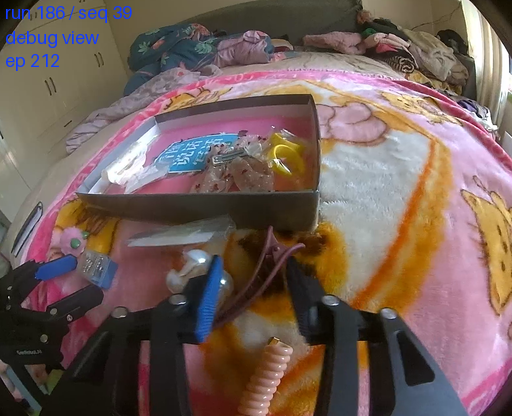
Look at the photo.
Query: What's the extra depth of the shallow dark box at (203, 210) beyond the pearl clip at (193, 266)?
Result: ~33mm.
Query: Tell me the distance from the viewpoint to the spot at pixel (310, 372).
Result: ~87mm.
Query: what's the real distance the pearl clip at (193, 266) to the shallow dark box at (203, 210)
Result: ~47mm.
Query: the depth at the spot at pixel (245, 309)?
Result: ~116mm.
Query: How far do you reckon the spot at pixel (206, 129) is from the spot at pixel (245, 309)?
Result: ~287mm.
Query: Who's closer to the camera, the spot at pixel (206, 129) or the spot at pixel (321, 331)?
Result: The spot at pixel (321, 331).
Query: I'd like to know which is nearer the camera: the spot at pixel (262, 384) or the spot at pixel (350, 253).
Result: The spot at pixel (262, 384).
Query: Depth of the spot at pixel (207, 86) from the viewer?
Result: ~539mm.
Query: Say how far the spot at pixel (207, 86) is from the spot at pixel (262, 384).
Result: ~683mm.
